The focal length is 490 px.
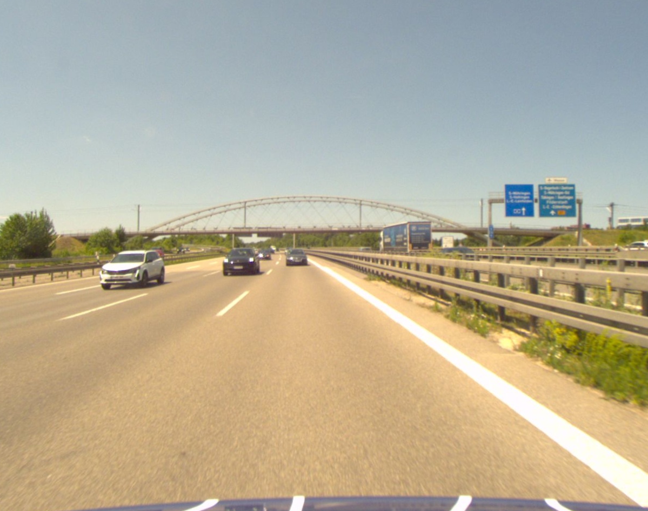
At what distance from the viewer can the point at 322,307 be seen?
44.5 ft

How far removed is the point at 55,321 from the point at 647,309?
11934 mm

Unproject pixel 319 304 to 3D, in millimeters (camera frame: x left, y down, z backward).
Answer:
(197, 1402, -14327)

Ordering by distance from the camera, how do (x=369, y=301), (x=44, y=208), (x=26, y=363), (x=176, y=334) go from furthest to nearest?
(x=44, y=208), (x=369, y=301), (x=176, y=334), (x=26, y=363)

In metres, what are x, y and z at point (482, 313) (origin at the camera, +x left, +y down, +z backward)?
(-3.41, 1.25, -10.94)

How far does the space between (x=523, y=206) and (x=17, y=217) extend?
66633mm

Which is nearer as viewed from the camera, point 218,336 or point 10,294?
point 218,336

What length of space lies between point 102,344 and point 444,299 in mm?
8806

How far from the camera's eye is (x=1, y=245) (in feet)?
190

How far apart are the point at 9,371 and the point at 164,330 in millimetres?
3489

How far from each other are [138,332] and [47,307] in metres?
6.70

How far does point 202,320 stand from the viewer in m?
11.4

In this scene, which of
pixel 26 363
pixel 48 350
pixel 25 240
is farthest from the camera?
pixel 25 240

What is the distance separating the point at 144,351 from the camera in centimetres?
810

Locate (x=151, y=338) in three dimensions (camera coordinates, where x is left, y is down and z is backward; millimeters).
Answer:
(3310, 1578, -9222)

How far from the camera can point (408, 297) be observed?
52.0 feet

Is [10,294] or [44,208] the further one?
[44,208]

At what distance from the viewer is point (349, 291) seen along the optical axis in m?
18.1

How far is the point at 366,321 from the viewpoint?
35.7 feet

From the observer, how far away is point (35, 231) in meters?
60.5

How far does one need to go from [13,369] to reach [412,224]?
4653cm

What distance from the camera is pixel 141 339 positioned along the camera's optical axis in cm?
930

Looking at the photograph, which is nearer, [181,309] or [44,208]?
[181,309]
